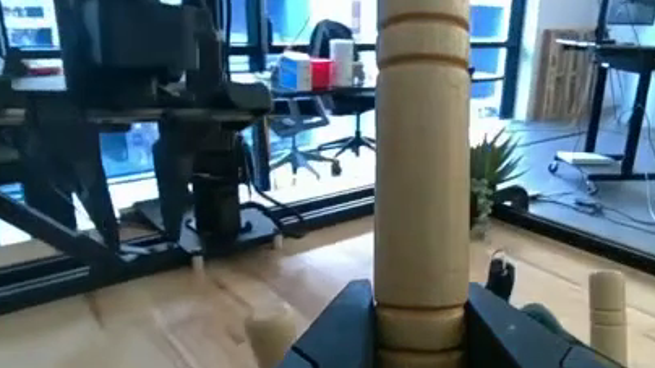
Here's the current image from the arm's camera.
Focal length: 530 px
[request] The spot at (68,117) and the wooden handle at (422,130): which of them is farther from the lens? Tell me briefly.
[reply] The spot at (68,117) is further.
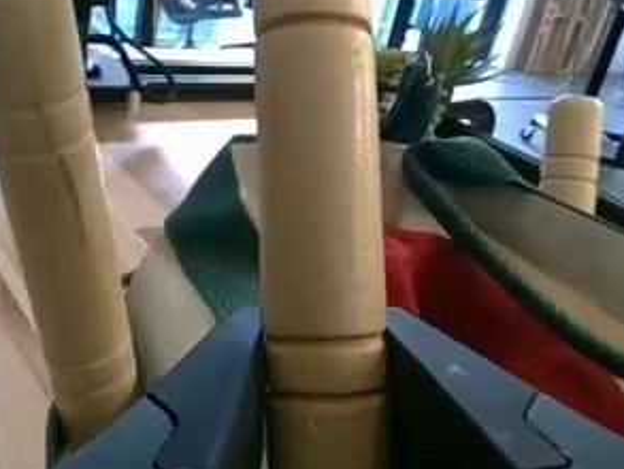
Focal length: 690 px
[request] The red glove at (484,310) and the spot at (201,124): which of them is farther from the lens? Tell me briefly.
[reply] The spot at (201,124) is further.
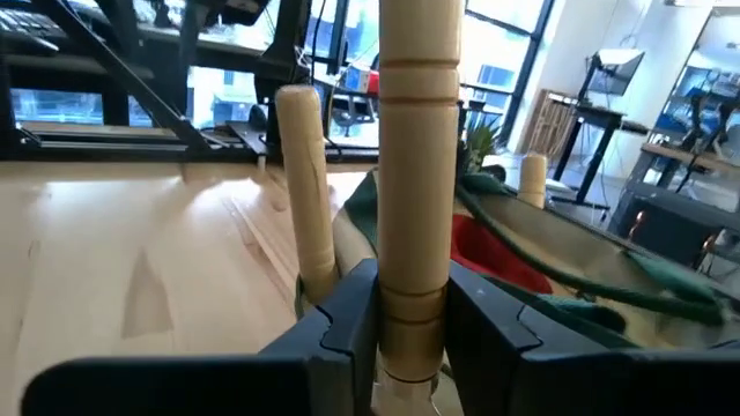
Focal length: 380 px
[request] The spot at (639,217) and the spot at (693,34): which of them is farther from the lens? Tell me briefly.
[reply] The spot at (693,34) is further.
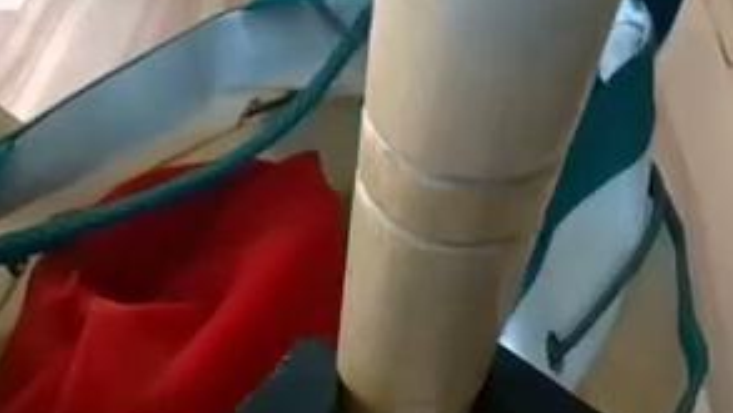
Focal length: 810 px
[request] The spot at (313,244) and the spot at (53,18): which of them is farther from the lens? Tell me briefly.
[reply] The spot at (53,18) is further.
